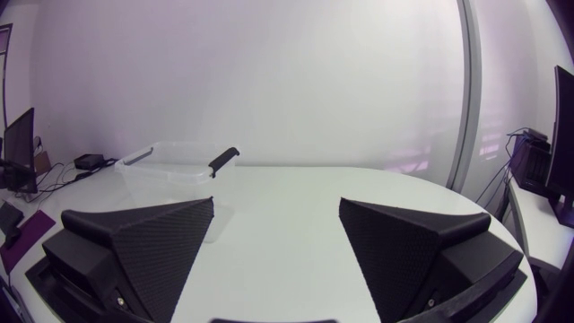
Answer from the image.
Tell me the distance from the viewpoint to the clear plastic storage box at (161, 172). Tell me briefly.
The camera is separated from the clear plastic storage box at (161, 172) by 33.1cm.
